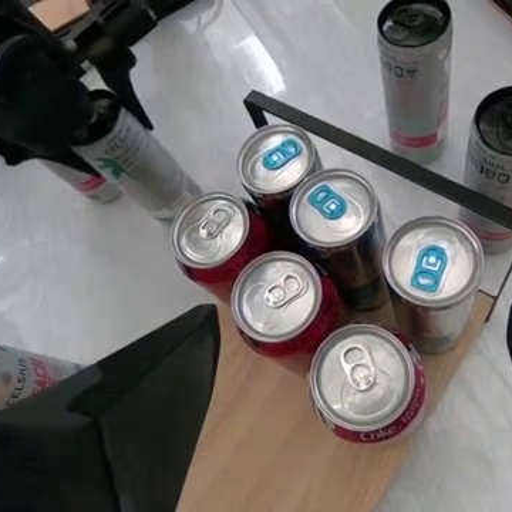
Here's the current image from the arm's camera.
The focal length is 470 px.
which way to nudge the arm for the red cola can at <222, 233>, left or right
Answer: left
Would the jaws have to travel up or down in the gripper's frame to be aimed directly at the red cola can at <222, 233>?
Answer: down
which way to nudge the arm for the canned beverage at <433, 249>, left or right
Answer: right
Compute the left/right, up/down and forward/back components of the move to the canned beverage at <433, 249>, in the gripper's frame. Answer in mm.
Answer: right: 49, down: 28, forward: 138
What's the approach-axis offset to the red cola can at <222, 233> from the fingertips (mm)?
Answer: 183
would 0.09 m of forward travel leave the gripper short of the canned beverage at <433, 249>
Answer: Yes.
